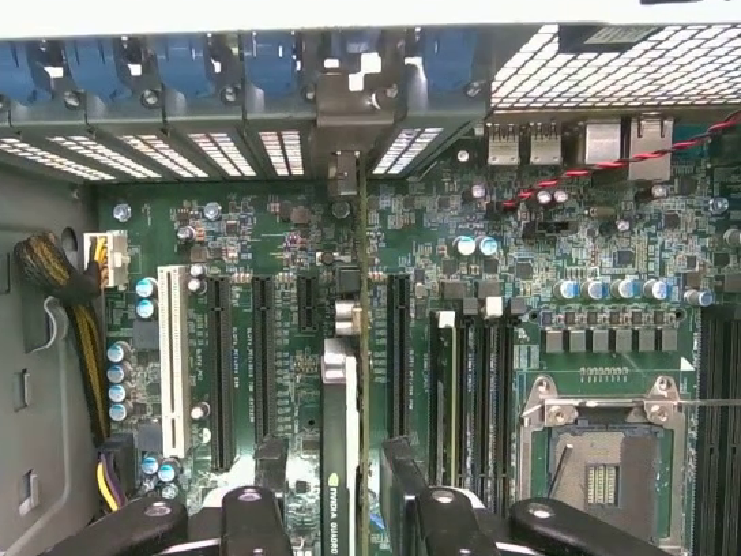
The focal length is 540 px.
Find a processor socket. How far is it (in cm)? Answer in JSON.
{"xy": [606, 469], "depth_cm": 24.9}
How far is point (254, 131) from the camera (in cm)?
15.0
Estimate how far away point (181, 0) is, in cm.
9.3
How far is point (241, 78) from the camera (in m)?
0.133
